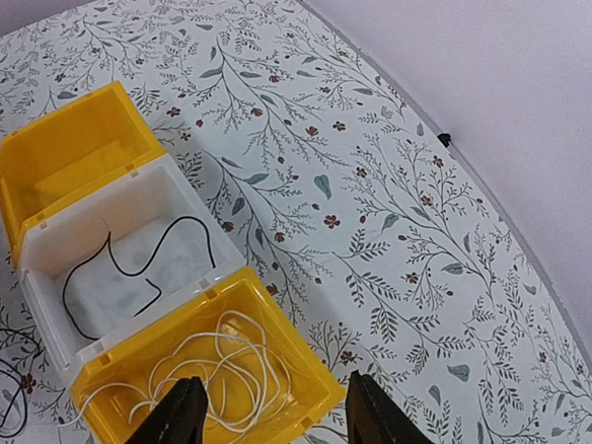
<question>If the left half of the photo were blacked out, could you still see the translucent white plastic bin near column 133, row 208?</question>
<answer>no</answer>
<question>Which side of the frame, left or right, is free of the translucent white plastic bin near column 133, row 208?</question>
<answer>right</answer>
